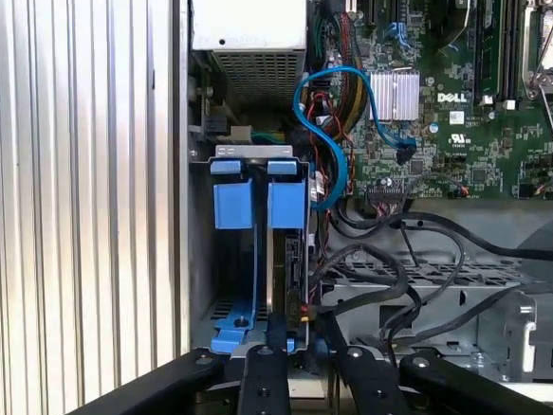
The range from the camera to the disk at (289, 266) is 221 millimetres.
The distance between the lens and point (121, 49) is 368 millimetres.
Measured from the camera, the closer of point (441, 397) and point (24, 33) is point (441, 397).
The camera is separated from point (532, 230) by 363 millimetres.
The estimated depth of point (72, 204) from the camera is 371 millimetres.
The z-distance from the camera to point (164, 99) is 371 millimetres.
